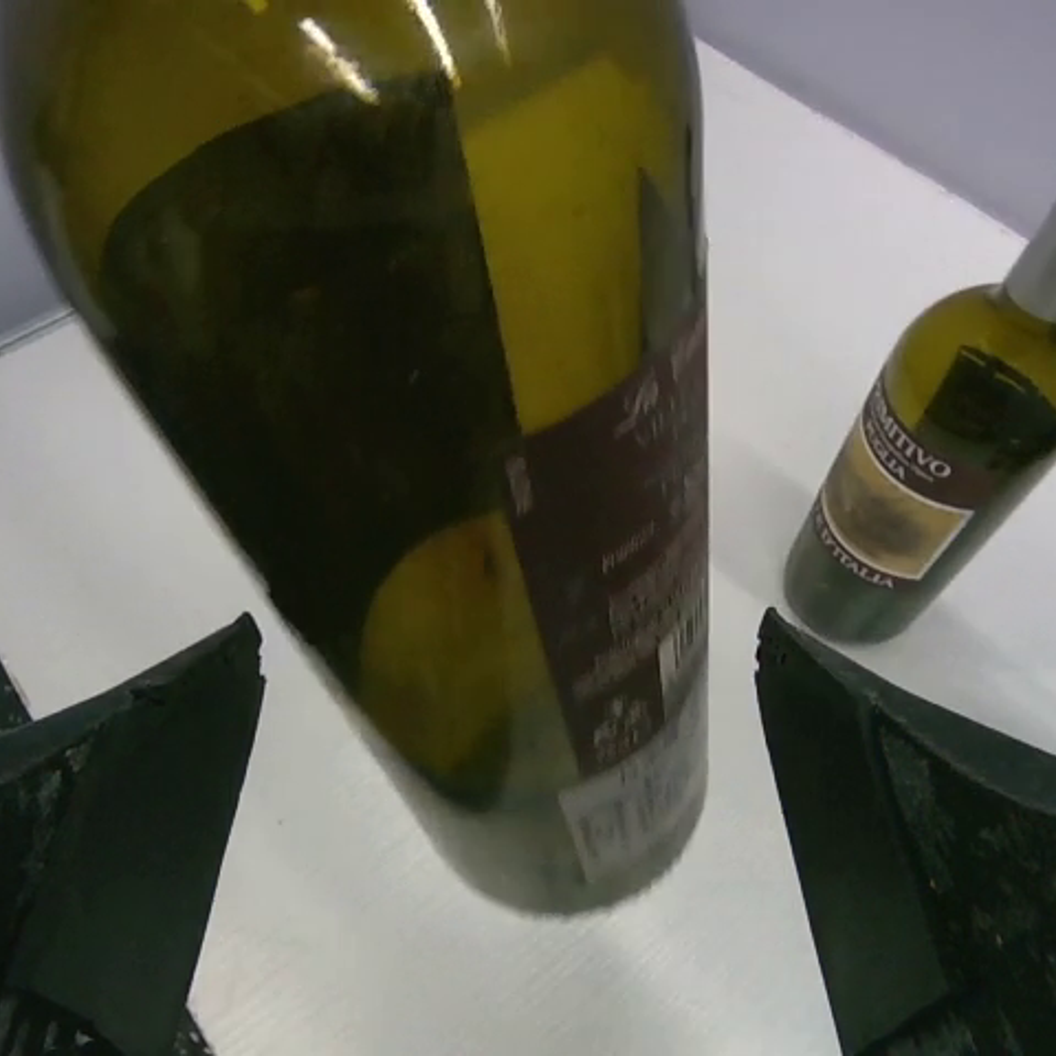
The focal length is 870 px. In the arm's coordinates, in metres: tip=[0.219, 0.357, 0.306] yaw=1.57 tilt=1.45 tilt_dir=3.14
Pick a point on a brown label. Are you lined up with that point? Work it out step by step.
Brown label: pixel (608, 485)
Where the gripper would land if lowered straight down: (507, 647)
Error right in the picture: about 0.012 m
Error up in the picture: about -0.011 m, after correcting for the viewing angle (in raw pixels, the point is above the landing spot)
Picture right, in the arm's axes = (cos(yaw), sin(yaw)) = (cos(1.57), sin(1.57)) = (0.001, 1.000)
Picture up, in the arm's axes = (-sin(yaw), cos(yaw)) = (-1.000, 0.001)
Move = error right * picture right + error up * picture up = 0.012 * (0.001, 1.000) + (-0.011) * (-1.000, 0.001) = (0.011, 0.012) m
Goal = tip + move = (0.219, 0.357) + (0.011, 0.012) = (0.230, 0.369) m
Length of the move = sqrt(0.011^2 + 0.012^2) = 0.016 m
Lined up (within 0.02 m)? 0.016 < 0.02, so yes
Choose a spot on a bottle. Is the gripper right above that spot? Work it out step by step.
Bottle: pixel (984, 394)
Where the gripper would land if lowered straight down: (507, 647)
Error right in the picture: about 0.164 m
Error up in the picture: about 0.140 m
Picture right, in the arm's axes = (cos(yaw), sin(yaw)) = (cos(1.57), sin(1.57)) = (0.001, 1.000)
Picture up, in the arm's axes = (-sin(yaw), cos(yaw)) = (-1.000, 0.001)
Move = error right * picture right + error up * picture up = 0.164 * (0.001, 1.000) + 0.140 * (-1.000, 0.001) = (-0.140, 0.164) m
Goal = tip + move = (0.219, 0.357) + (-0.140, 0.164) = (0.079, 0.521) m
Length of the move = sqrt((-0.140)^2 + 0.164^2) = 0.216 m
Lined up (within 0.02 m)? 0.216 >= 0.02, so no
